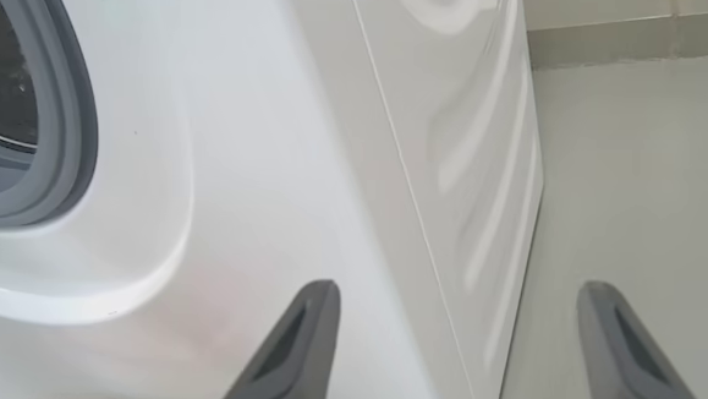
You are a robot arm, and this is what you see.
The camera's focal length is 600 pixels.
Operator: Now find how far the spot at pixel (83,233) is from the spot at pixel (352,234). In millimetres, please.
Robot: They're about 201 mm apart.
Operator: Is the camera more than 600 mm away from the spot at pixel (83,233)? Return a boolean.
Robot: false
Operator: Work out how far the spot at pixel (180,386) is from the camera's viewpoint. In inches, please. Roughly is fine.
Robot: I'd say 18 in.
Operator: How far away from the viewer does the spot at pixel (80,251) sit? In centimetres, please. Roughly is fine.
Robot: Around 41 cm.
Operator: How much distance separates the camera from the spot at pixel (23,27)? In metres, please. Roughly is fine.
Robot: The spot at pixel (23,27) sits about 0.29 m away.
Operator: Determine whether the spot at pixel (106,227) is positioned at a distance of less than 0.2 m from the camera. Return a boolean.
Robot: false
